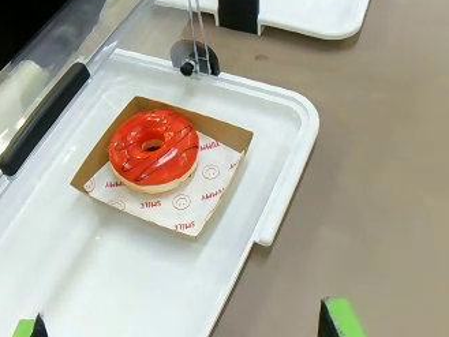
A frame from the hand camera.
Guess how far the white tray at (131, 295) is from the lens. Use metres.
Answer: 0.439m
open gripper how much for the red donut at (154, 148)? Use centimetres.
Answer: 8.9cm
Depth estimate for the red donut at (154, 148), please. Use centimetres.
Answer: 49.5cm
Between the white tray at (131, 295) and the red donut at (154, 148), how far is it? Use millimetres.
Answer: 148mm
